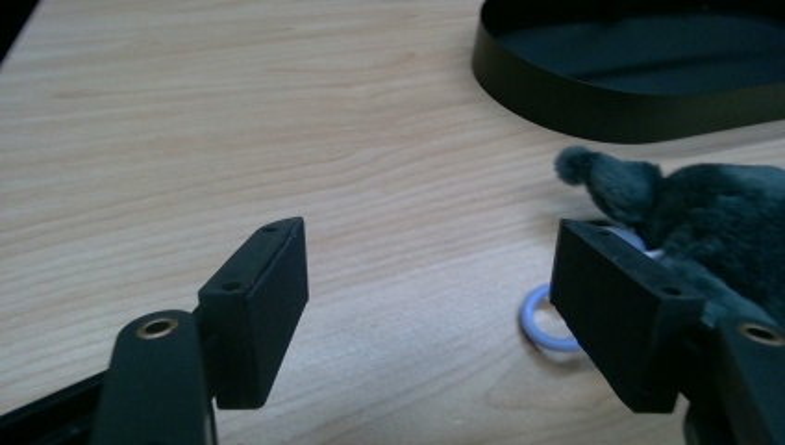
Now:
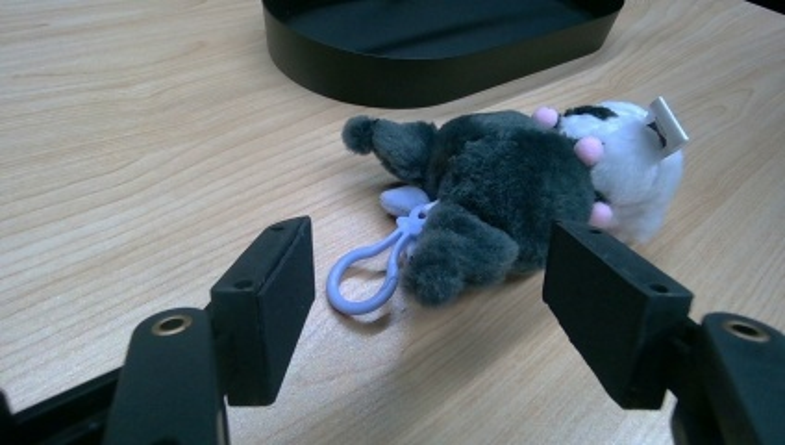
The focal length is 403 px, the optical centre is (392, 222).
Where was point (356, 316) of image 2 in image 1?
[549, 351]
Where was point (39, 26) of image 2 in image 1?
[288, 30]
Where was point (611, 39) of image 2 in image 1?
out of view
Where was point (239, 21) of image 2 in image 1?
[446, 36]
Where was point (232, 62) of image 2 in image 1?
[438, 74]
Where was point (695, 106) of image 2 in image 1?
out of view
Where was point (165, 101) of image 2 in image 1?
[379, 103]
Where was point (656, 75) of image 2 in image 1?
out of view
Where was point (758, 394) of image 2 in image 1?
on the gripper
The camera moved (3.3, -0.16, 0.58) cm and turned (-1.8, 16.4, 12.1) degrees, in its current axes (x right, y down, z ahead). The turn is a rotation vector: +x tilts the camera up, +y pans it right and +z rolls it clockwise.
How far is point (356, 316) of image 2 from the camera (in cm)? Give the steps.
In image 1: (549, 351)
Lens distortion: small
Corrected for the turn = (549, 351) rotated by (1.8, -16.4, -12.1) degrees = (446, 307)
Shift in x = 446 - 356 = 90 px
Pixels from centre = 446 - 392 = 54 px
Depth = (focal length × move right - pixels from centre × move ahead) / shift = (403 × 3.3 - 54 × 0.58) / 90 = (1329.9 - 31.32) / 90 = 1298.58 / 90 = 14.4 cm
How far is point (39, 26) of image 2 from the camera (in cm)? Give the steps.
In image 1: (288, 30)
Lens distortion: small
Corrected for the turn = (288, 30) rotated by (1.8, -16.4, -12.1) degrees = (100, 29)
Shift in x = 100 - 39 = 61 px
Pixels from centre = 100 - 392 = -292 px
Depth = (focal length × move right - pixels from centre × move ahead) / shift = (403 × 3.3 - (-292) × 0.58) / 61 = (1329.9 - (-169.36)) / 61 = 1499.26 / 61 = 24.6 cm
